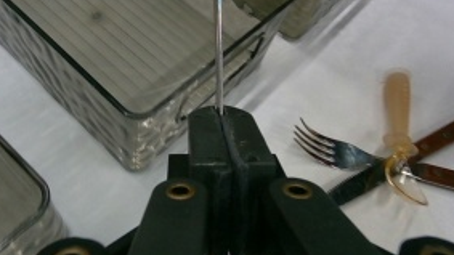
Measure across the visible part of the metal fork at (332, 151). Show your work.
Actual size ≈ 5.7 cm
Edge pixels: (294, 132), (364, 167)
Apparent size = √((364 - 294)² + (167 - 132)²) = 78 px
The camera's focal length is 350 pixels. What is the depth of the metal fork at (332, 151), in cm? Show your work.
Depth = focal length × actual size / apparent size = 350 × 5.7 / 78 = 25.6 cm
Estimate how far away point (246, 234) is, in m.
0.078
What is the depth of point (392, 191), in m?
0.252
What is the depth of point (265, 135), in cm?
26.2
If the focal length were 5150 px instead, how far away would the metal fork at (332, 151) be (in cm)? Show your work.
Depth = focal length × actual size / apparent size = 5150 × 5.7 / 78 = 376.3 cm
